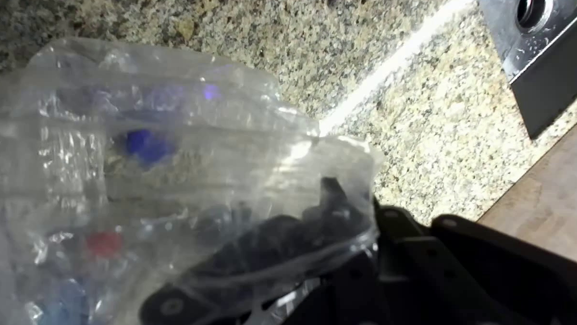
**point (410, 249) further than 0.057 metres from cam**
Yes

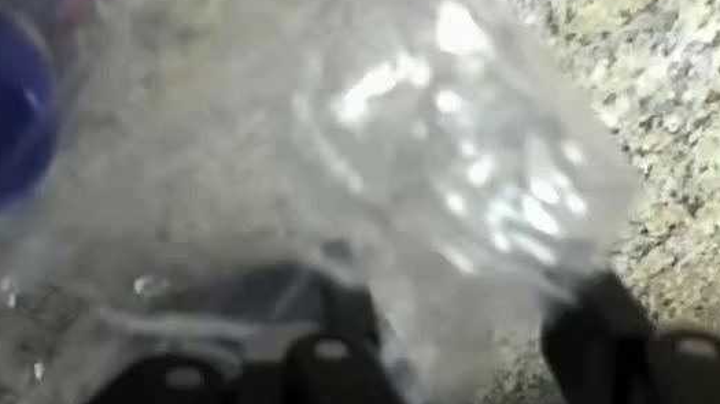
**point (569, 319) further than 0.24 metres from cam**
No

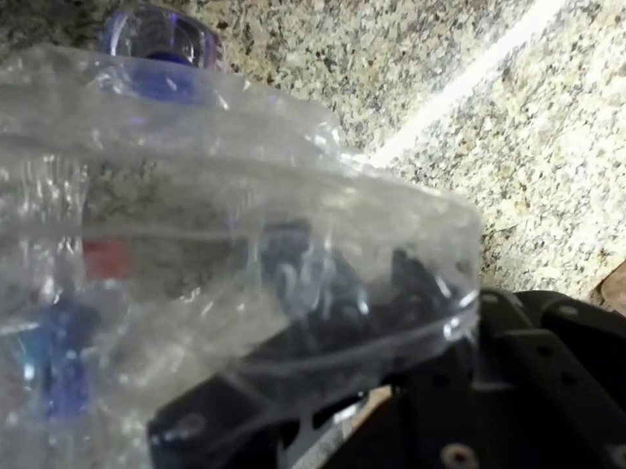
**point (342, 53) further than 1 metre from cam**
No

